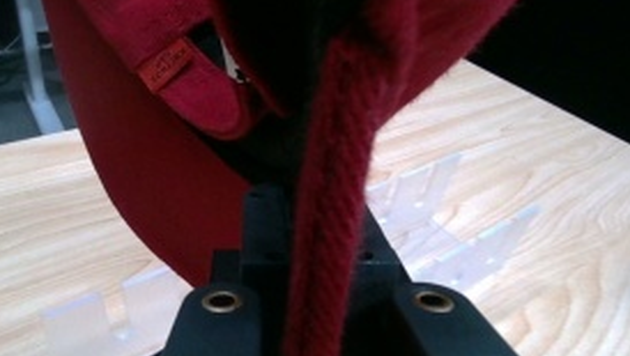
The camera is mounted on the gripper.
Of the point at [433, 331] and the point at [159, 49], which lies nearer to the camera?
the point at [433, 331]
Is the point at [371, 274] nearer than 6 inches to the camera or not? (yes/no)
yes
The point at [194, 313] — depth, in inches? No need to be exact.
3 inches
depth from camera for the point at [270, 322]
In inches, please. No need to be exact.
3 inches
